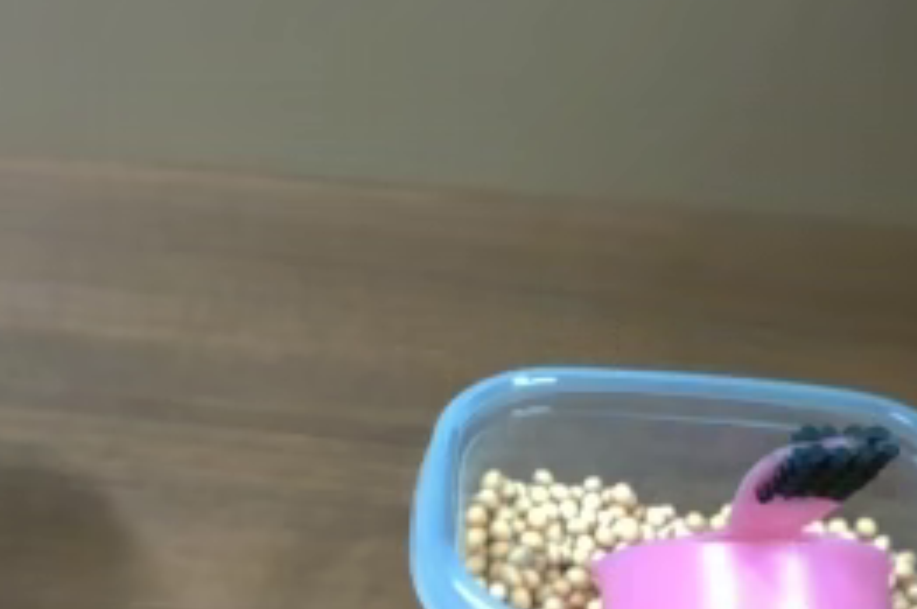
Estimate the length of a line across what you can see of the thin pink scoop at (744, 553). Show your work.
Real size ~ 6.5 cm
Opposite edges: (614, 553), (887, 553)
Apparent size = 887 - 614 = 273 px
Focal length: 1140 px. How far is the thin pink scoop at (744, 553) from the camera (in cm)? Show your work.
Distance = focal length * real size / apparent size = 1140 * 6.5 / 273 = 27.1 cm
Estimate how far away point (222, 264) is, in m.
0.536
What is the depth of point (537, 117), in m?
0.623
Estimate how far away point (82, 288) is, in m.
0.504
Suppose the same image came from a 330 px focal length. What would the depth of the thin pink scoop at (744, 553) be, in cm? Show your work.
Distance = focal length * real size / apparent size = 330 * 6.5 / 273 = 7.9 cm
